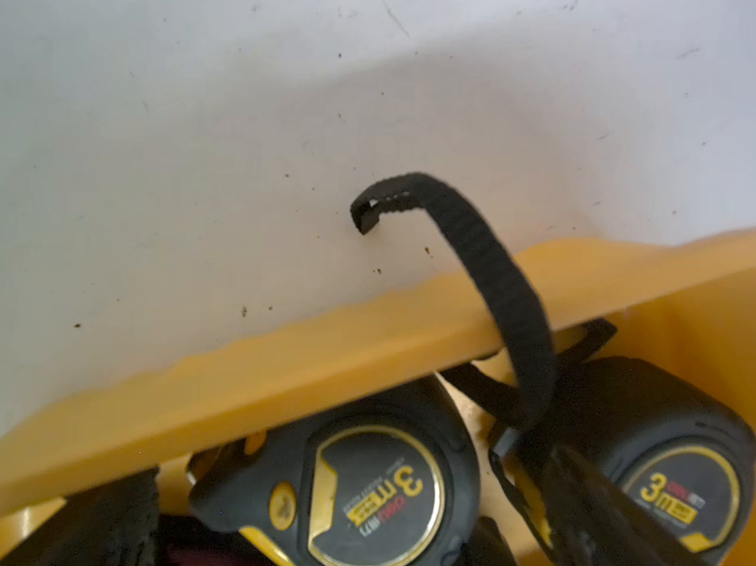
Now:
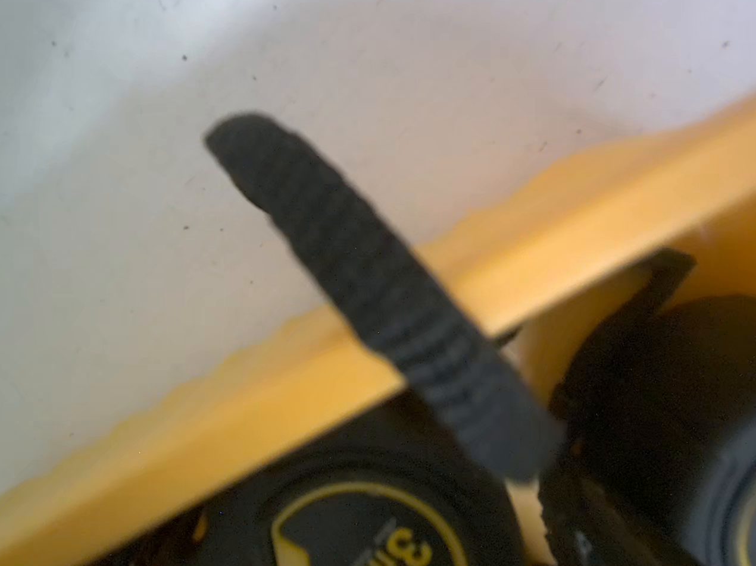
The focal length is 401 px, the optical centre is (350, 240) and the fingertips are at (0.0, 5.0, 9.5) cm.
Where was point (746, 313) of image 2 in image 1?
[642, 373]
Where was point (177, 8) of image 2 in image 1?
[349, 19]
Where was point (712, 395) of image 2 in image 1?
[614, 415]
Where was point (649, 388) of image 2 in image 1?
[574, 405]
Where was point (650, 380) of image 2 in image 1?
[575, 400]
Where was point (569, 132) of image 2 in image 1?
[569, 226]
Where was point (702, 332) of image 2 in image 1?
[613, 376]
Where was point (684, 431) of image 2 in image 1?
[595, 436]
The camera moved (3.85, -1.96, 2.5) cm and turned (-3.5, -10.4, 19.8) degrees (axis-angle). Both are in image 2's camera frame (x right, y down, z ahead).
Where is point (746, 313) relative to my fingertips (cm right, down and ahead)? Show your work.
In image 1: (642, 373)
Lens distortion: small, but non-square pixels can throw off triangulation
Estimated depth ≈ 8.9 cm
Right of the camera = (x − centre x) × depth ÷ focal length = (746 − 350) × 8.9 ÷ 401 = 8.8 cm
Down from the camera = (y − centre y) × depth ÷ focal length = (313 − 240) × 8.9 ÷ 401 = 1.6 cm
Offset = (right, down, depth) − fingertips = (8.8, 1.6, 8.9) − (0.0, 5.0, 9.5) = (8.8, -3.4, -0.6) cm
Is that point where the fingertips would close? no
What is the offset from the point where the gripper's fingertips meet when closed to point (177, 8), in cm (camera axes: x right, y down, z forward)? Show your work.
In image 1: (349, 19)
Lens distortion: small
Corrected for the turn = (349, 19) rotated by (3.5, 10.4, -19.8) degrees = (340, -12)
Shift in x = 340 − 177 = 163 px
Pixels from centre = 340 − 350 = -10 px
Depth = (focal length × move right − pixels from centre × move ahead) ÷ shift = (401 × 3.85 − (-10) × 2.5) ÷ 163 = (1543.85 − (-25)) ÷ 163 = 1568.85 ÷ 163 = 9.6 cm
Right of the camera ≈ -4.1 cm
Down from the camera ≈ -5.2 cm
Offset = (right, down, depth) − fingertips = (-4.1, -5.2, 9.6) − (0.0, 5.0, 9.5) = (-4.1, -10.2, 0.1) cm
Is that point where the fingertips would close? no
